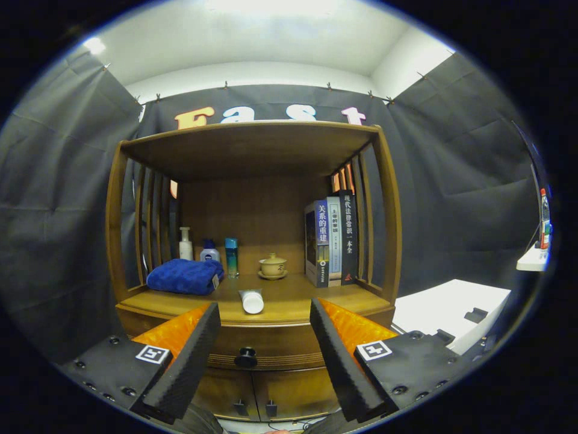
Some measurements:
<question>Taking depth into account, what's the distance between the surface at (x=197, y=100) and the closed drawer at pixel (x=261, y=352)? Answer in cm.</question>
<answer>~140.1 centimeters</answer>
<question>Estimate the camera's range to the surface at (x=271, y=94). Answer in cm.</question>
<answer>~99.7 centimeters</answer>
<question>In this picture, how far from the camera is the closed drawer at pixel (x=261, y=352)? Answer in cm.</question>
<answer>~27.9 centimeters</answer>
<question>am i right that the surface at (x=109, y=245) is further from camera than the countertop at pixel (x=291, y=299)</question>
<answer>nope</answer>
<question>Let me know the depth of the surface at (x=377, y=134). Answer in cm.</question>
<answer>~39.7 centimeters</answer>
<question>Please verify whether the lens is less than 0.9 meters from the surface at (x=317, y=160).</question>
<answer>yep</answer>
